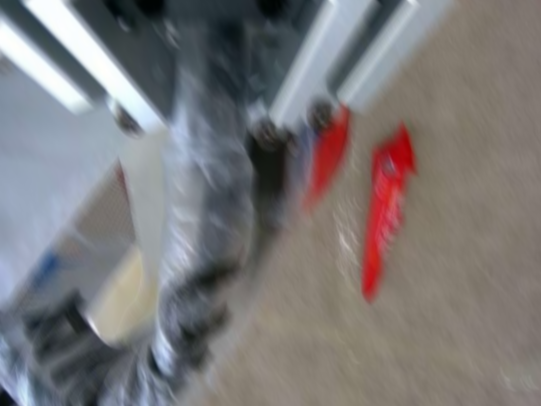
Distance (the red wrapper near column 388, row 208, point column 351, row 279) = 0.155 m
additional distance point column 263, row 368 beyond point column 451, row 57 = 0.369 m
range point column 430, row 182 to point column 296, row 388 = 0.513 m
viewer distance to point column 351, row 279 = 0.546 m
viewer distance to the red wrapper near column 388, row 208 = 0.437 m
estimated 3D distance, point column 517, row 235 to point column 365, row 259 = 0.220 m
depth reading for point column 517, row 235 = 0.408 m
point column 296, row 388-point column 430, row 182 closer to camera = Point column 430, row 182
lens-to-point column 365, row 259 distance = 0.493 m
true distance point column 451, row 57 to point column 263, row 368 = 0.660 m
